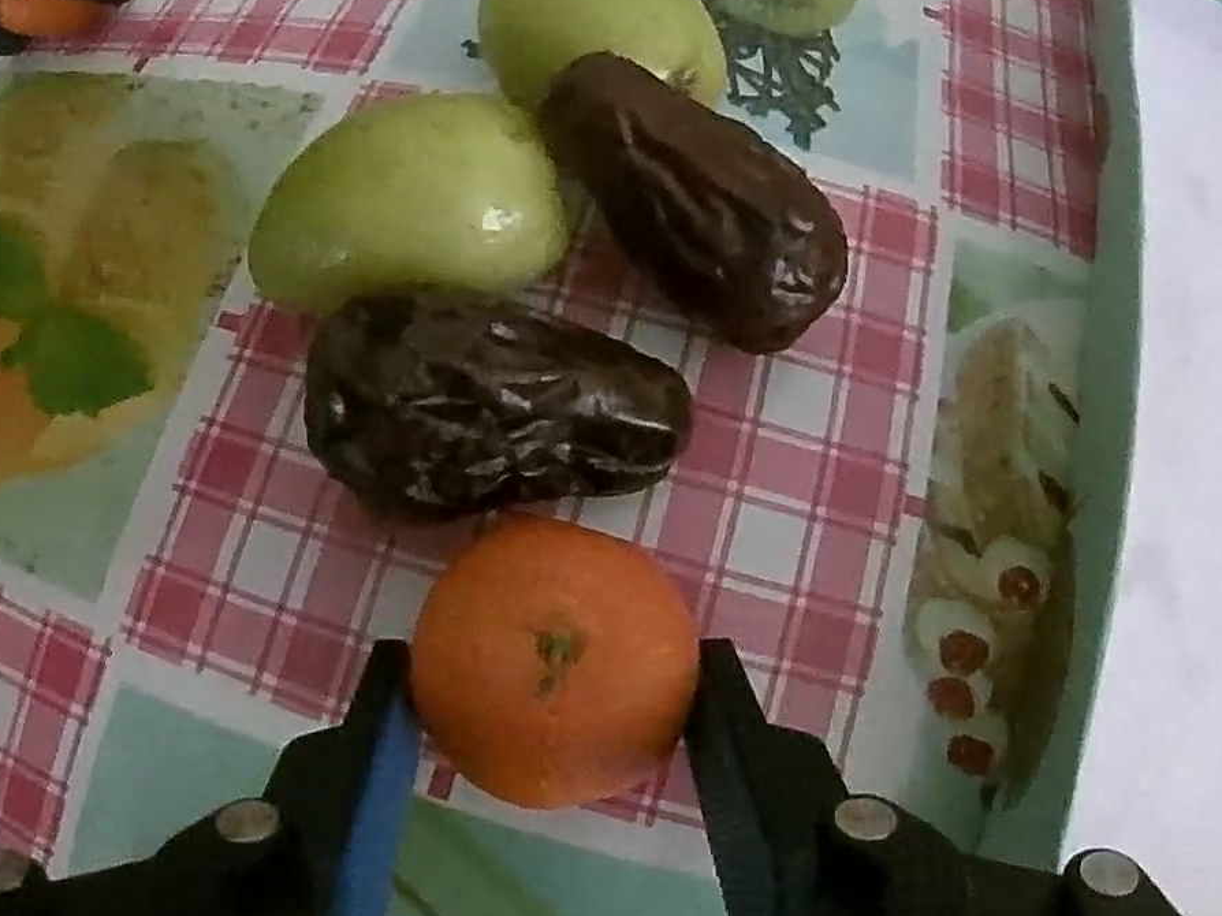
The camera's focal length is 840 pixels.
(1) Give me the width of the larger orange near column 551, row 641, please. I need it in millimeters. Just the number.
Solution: 37
